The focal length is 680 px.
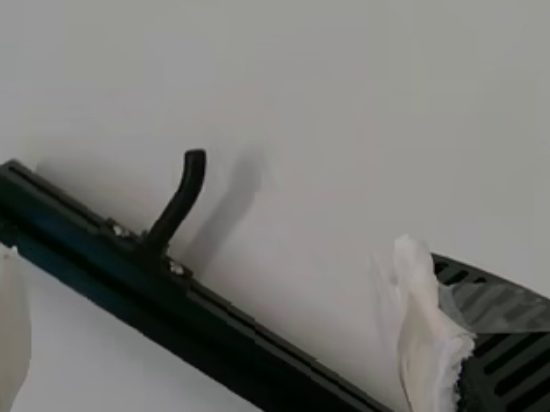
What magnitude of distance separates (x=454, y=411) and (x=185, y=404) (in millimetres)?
446

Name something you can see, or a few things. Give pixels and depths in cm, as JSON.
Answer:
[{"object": "pale wall", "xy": [271, 14], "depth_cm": 46.7}, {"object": "dark bar", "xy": [203, 337], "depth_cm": 46.1}]

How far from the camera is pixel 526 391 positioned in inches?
3.48

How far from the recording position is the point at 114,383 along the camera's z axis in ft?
1.68

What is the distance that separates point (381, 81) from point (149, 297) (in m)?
0.22

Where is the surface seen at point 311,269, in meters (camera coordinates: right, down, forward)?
(0.027, 0.047, 0.499)

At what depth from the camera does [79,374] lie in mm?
512

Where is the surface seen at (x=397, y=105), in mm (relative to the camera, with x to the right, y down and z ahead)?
(84, -68, 477)

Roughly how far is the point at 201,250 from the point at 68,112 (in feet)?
0.44

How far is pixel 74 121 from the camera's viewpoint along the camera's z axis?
18.83 inches

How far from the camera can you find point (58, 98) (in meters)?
0.47

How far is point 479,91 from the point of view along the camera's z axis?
475 millimetres

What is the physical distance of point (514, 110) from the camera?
47.7 cm

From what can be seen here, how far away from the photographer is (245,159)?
48.4 cm
